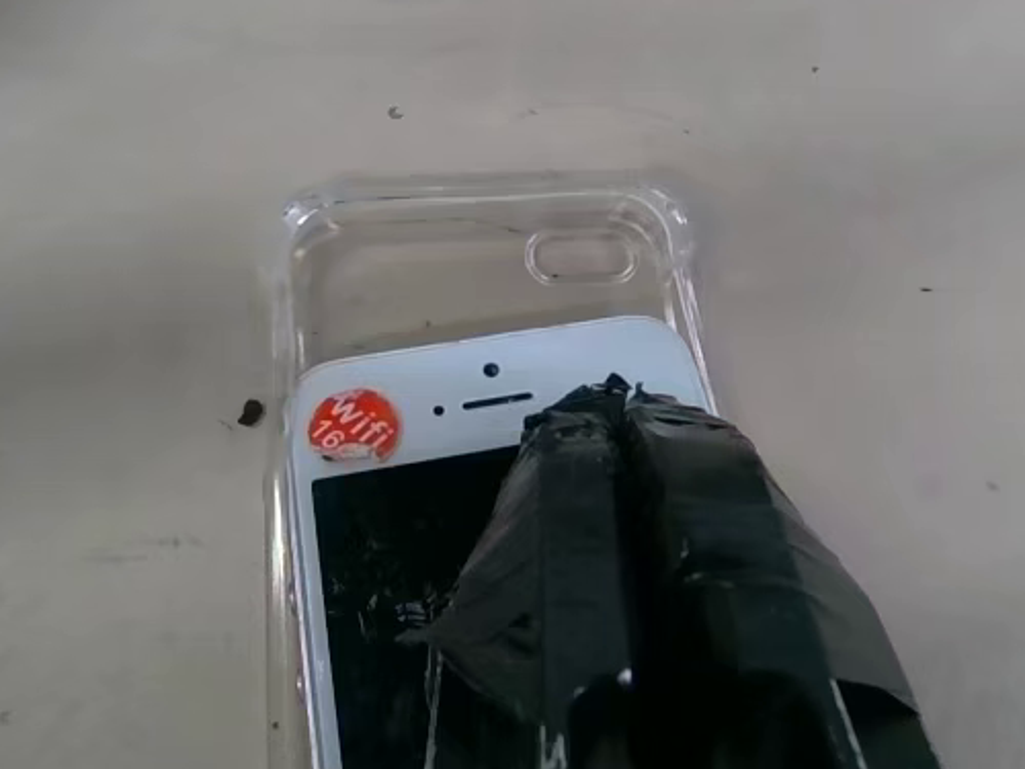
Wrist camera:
The vertical direction in the picture that takes the case at (411, 261) to the white smartphone at (406, 435) is down.
Looking at the image, the case at (411, 261) is positioned relative to the small red sticker at (357, 425) in this vertical direction: up.
